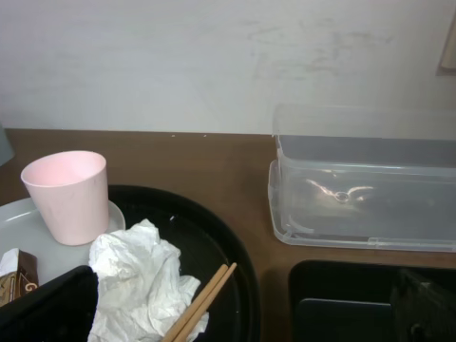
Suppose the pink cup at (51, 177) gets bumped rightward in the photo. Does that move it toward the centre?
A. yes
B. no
A.
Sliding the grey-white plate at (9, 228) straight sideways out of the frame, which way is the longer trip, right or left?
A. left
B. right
B.
